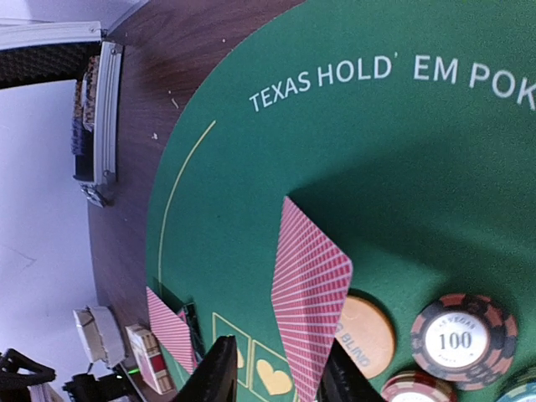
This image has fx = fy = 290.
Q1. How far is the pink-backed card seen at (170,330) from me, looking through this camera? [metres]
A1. 0.249 meters

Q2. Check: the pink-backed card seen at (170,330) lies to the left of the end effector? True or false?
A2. true

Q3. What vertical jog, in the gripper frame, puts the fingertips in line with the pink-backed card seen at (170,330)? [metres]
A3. down 0.132 meters

